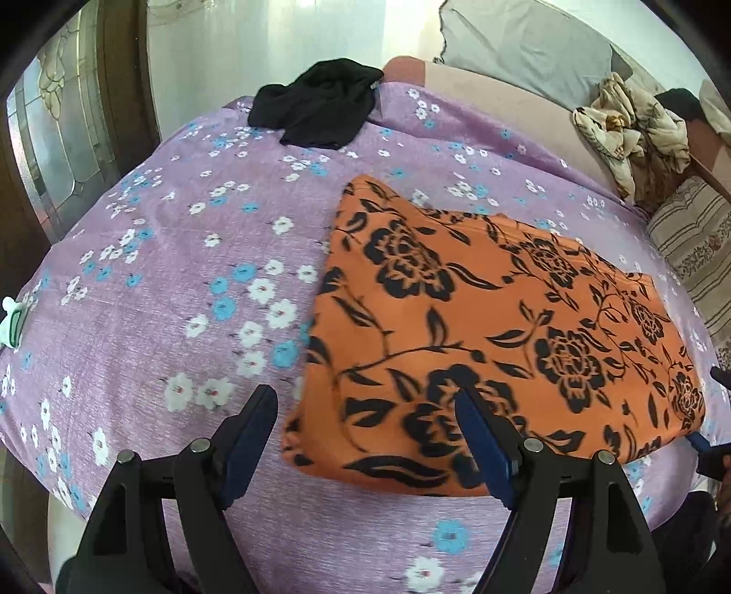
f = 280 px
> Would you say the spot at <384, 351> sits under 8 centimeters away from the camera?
No
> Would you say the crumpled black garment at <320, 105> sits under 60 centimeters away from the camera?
Yes
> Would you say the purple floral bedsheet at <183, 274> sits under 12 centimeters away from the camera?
No
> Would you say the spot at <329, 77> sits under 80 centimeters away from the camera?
Yes
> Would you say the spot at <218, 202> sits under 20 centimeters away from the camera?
No
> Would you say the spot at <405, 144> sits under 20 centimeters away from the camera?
No
